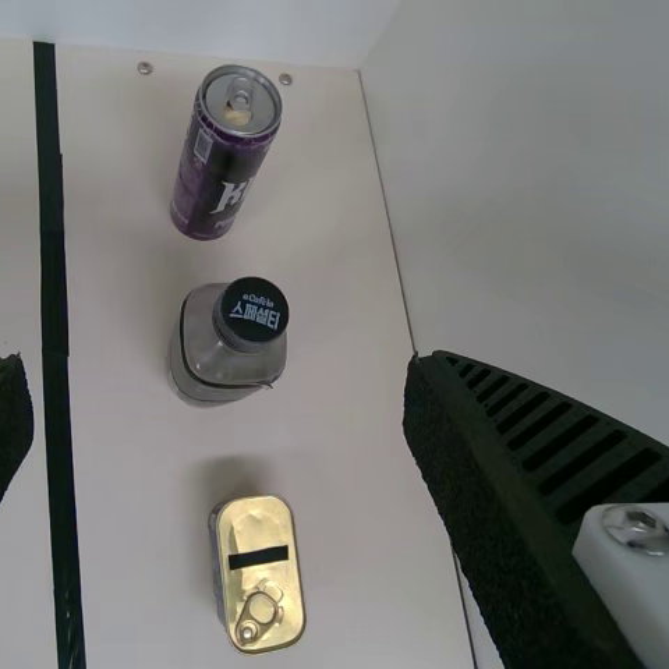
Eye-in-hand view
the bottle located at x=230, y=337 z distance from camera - 295 millimetres.
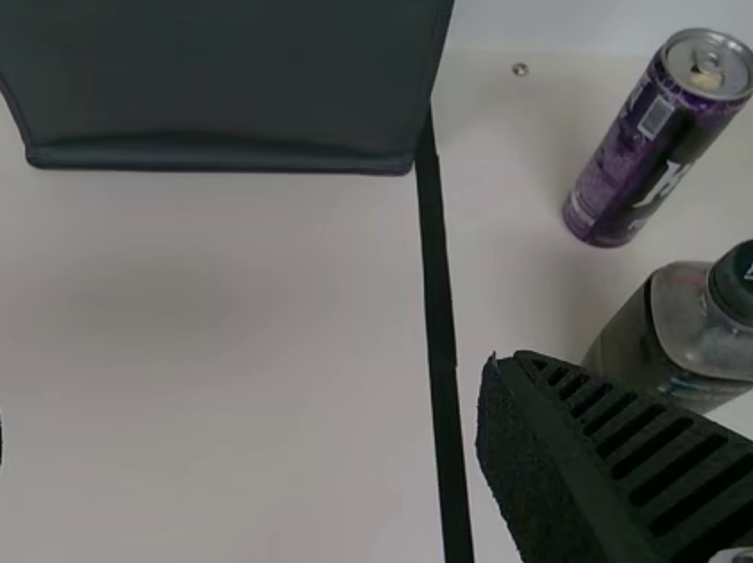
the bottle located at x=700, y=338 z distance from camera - 342 millimetres.
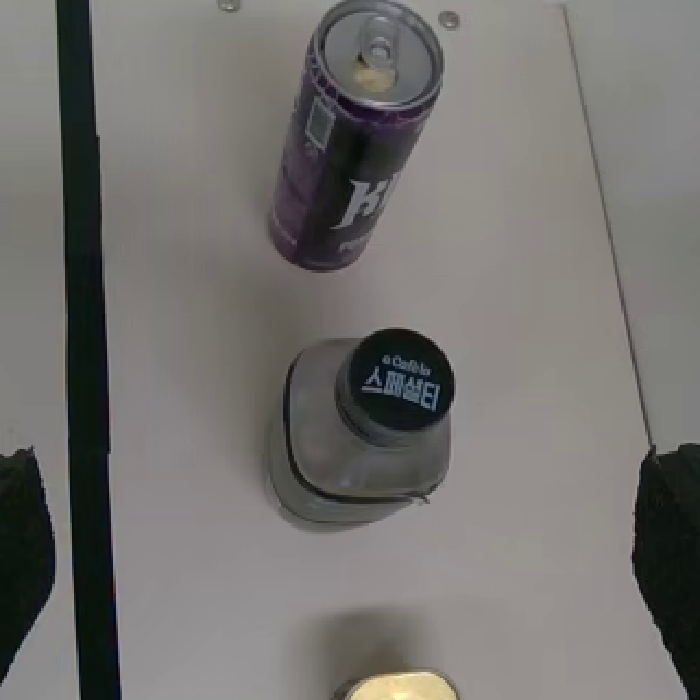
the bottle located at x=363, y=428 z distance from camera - 298 millimetres.
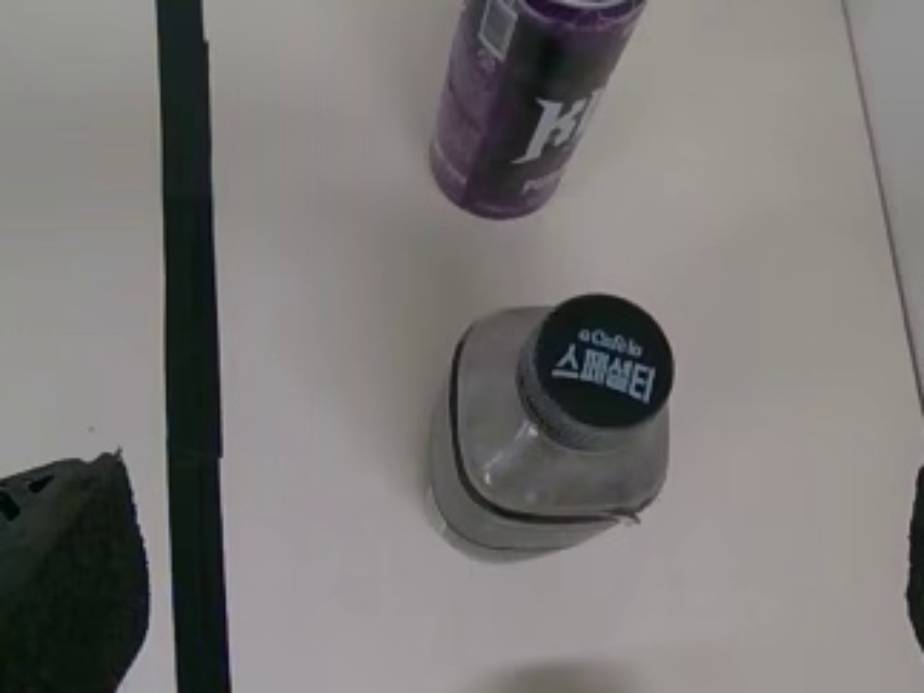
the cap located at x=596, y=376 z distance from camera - 296 millimetres.
